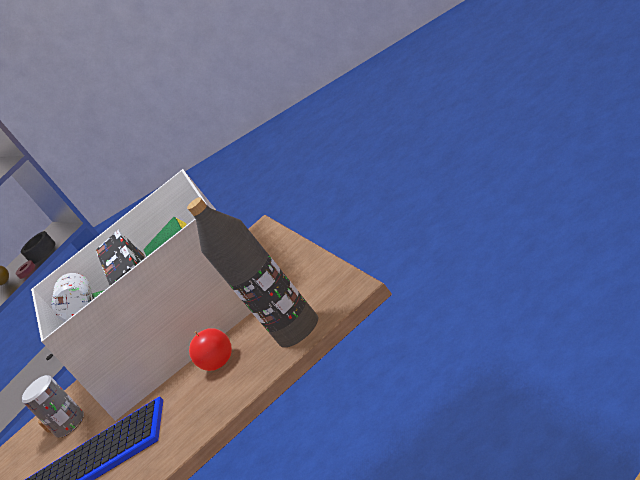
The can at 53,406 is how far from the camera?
2.67 m.
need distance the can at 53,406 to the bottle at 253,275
0.59 m.
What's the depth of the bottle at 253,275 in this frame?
2.34 m.
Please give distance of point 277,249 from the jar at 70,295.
0.43 m.
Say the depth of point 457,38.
5.40 m.
